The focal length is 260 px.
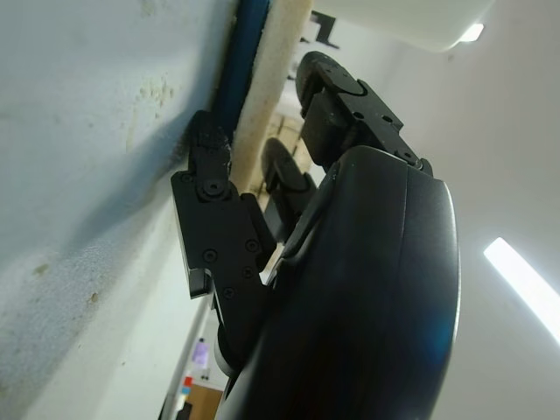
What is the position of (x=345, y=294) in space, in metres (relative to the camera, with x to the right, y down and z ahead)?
(0.015, 0.018, 0.052)

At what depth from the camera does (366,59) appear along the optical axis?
10.154 ft

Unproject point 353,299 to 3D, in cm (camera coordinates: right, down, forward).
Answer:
(1.6, 1.9, 5.2)

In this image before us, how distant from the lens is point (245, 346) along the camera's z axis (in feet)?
0.21

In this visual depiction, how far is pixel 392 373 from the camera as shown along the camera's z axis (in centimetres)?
4.8

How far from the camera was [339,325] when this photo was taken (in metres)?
0.05

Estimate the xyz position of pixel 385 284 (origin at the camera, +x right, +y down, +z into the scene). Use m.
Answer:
(0.023, 0.016, 0.053)

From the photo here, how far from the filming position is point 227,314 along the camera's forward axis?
0.223 ft

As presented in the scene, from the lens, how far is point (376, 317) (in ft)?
0.17

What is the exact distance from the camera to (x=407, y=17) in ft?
0.73

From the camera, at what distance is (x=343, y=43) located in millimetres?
2981

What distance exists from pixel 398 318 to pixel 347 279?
0.01m

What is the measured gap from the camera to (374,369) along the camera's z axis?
4.8 centimetres
